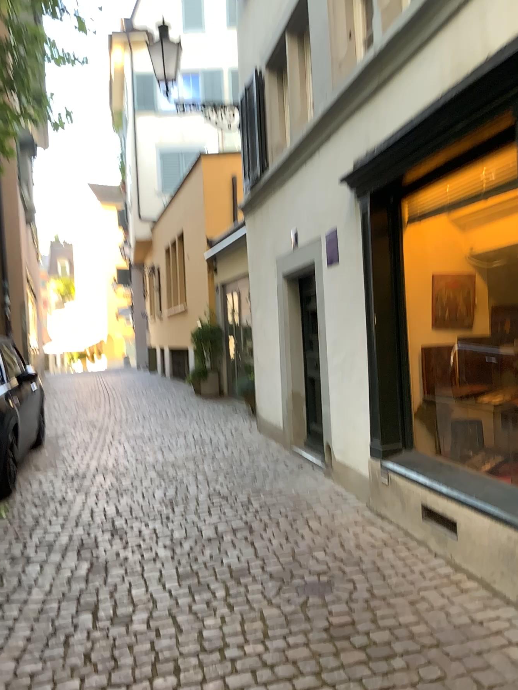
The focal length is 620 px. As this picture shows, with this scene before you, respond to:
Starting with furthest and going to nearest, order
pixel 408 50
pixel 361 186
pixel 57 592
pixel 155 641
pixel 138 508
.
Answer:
pixel 138 508, pixel 361 186, pixel 408 50, pixel 57 592, pixel 155 641

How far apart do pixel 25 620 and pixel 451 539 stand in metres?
2.17

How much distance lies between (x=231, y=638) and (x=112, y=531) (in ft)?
5.67

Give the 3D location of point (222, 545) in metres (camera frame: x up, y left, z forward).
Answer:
(-1.20, 0.22, 3.69)

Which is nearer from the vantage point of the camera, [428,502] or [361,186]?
[428,502]

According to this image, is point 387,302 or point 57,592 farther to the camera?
point 387,302

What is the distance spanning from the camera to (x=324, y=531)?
3816 mm

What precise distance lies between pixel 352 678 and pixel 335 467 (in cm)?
274

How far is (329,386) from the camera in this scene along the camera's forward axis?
4.95 metres

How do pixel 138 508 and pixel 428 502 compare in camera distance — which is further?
pixel 138 508

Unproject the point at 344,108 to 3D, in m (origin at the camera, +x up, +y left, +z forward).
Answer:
(1.69, -0.61, 4.39)

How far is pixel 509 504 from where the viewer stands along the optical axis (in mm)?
2812

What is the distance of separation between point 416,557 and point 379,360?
1419mm

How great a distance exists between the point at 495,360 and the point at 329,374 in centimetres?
126

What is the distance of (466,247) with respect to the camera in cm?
414

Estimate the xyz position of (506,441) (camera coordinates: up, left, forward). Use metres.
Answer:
(-0.68, -1.74, 4.34)

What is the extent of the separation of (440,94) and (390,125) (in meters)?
0.68

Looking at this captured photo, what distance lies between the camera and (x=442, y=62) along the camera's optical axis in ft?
10.3

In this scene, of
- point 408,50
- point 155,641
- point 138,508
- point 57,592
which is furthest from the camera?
point 138,508

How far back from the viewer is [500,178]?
322cm

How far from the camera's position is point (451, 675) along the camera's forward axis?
7.22 ft

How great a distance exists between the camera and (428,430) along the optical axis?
4294 mm

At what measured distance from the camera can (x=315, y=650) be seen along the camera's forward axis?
96.5 inches
